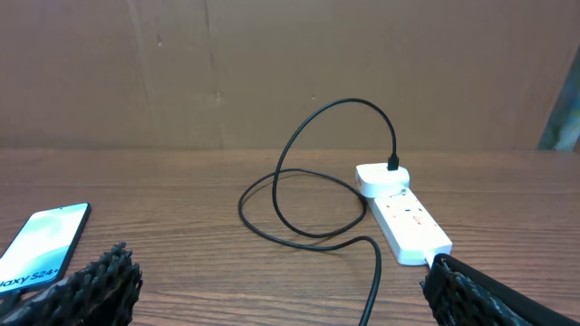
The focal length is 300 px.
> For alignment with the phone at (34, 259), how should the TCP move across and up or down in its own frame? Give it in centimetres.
Left 29.8 centimetres, down 17.5 centimetres
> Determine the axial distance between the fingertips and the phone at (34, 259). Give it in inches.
7.5 inches
